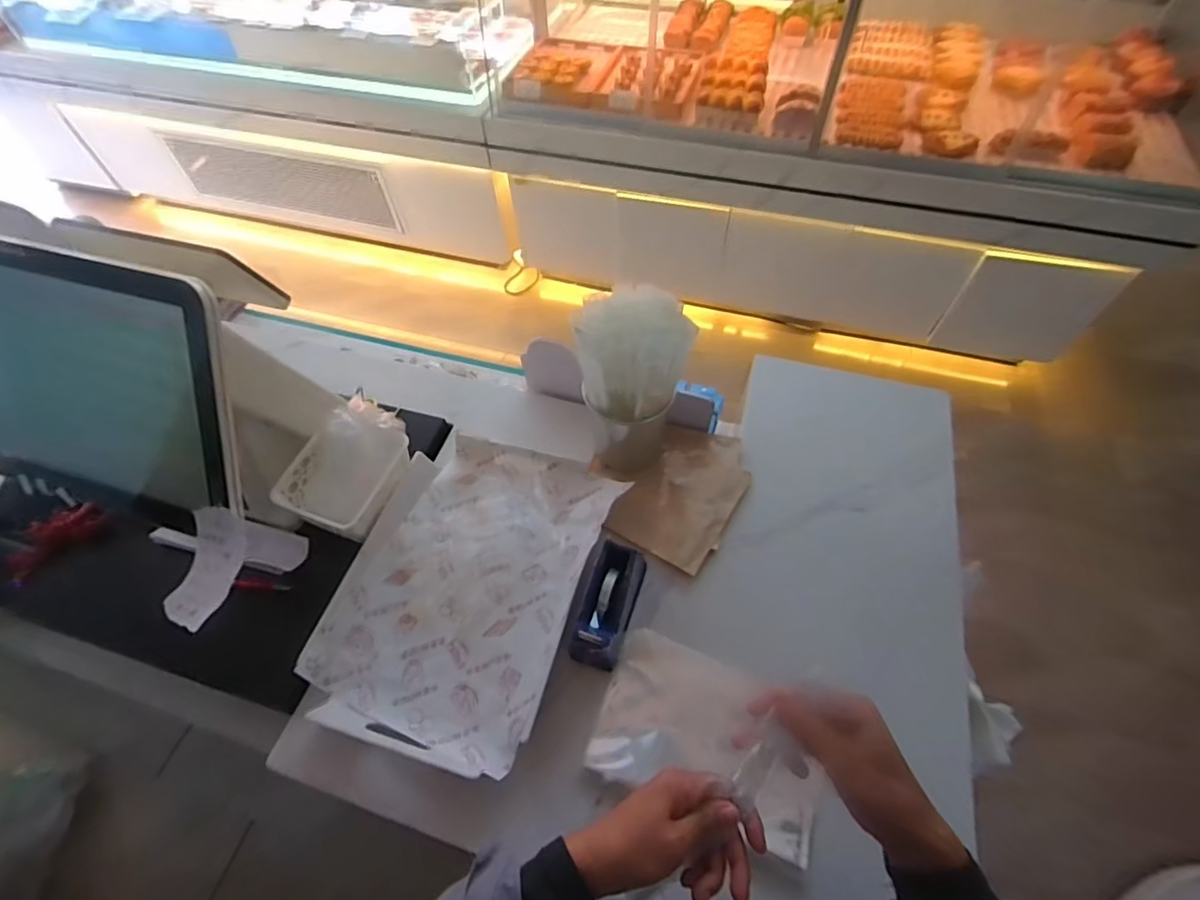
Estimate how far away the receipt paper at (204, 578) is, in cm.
48.8
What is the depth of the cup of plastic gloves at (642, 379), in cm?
69.5
